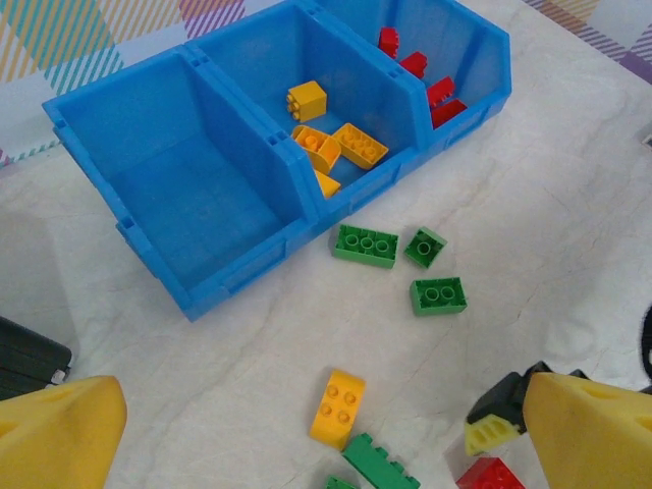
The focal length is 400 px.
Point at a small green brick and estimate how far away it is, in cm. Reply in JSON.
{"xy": [426, 243], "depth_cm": 42.0}
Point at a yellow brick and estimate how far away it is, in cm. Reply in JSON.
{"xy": [331, 428], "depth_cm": 33.4}
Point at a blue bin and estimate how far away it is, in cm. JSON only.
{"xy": [179, 138], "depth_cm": 49.1}
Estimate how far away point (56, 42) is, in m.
0.435
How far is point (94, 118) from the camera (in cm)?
40.9
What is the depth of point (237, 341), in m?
0.385
